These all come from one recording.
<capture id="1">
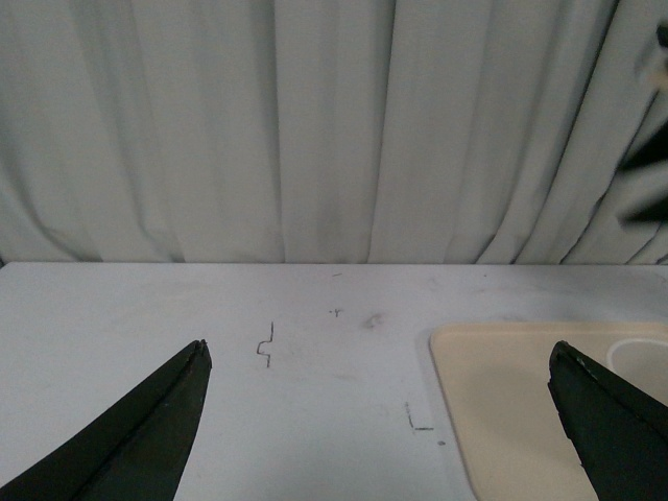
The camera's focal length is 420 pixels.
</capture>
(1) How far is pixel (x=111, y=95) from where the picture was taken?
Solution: Maybe 45.4 cm.
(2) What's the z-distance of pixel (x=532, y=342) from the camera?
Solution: Close to 47.3 cm.
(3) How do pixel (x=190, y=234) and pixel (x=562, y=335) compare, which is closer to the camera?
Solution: That would be pixel (x=562, y=335).
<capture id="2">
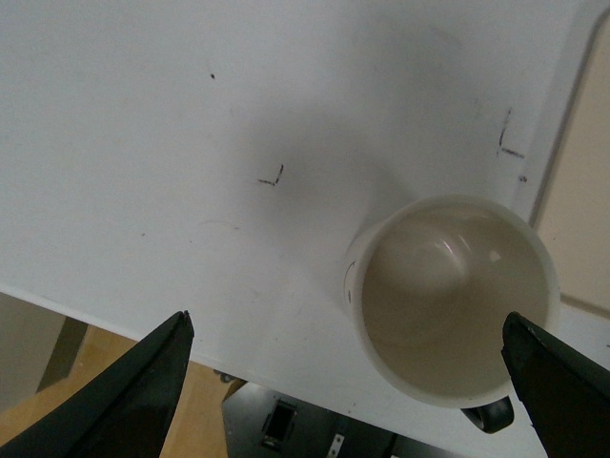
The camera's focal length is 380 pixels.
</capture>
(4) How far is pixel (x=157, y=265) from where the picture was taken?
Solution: Roughly 24.5 cm.
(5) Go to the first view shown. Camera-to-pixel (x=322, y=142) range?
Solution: Approximately 48.3 cm.
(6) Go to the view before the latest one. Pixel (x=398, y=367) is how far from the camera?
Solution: Around 43.7 cm.
